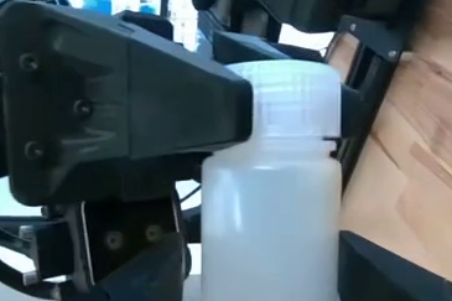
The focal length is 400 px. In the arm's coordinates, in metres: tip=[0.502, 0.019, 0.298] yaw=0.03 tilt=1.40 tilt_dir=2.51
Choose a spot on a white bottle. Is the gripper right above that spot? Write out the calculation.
White bottle: at (270, 177)
Spot straight below the gripper: (266, 246)
Error right in the image ≈ 0.013 m
Error up in the image ≈ 0.016 m
Image right, in the arm's axes = (cos(yaw), sin(yaw)) = (cos(0.03), sin(0.03)) = (1.000, 0.030)
Image up, in the arm's axes = (-sin(yaw), cos(yaw)) = (-0.030, 1.000)
Move = error right · image right + error up · image up = 0.013 · (1.000, 0.030) + 0.016 · (-0.030, 1.000) = (0.013, 0.016) m
New position = tip + move = (0.502, 0.019) + (0.013, 0.016) = (0.515, 0.035) m
Distance to move = √(0.013² + 0.016²) = 0.021 m
Lined up (within 0.02 m)? 0.021 ≥ 0.02, so no
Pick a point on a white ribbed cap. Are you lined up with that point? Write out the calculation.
White ribbed cap: at (295, 84)
Spot straight below the gripper: (266, 246)
Error right in the image ≈ 0.022 m
Error up in the image ≈ 0.037 m
Image right, in the arm's axes = (cos(yaw), sin(yaw)) = (cos(0.03), sin(0.03)) = (1.000, 0.030)
Image up, in the arm's axes = (-sin(yaw), cos(yaw)) = (-0.030, 1.000)
Move = error right · image right + error up · image up = 0.022 · (1.000, 0.030) + 0.037 · (-0.030, 1.000) = (0.021, 0.038) m
New position = tip + move = (0.502, 0.019) + (0.021, 0.038) = (0.523, 0.057) m
Distance to move = √(0.021² + 0.038²) = 0.043 m
Lined up (within 0.02 m)? 0.043 ≥ 0.02, so no
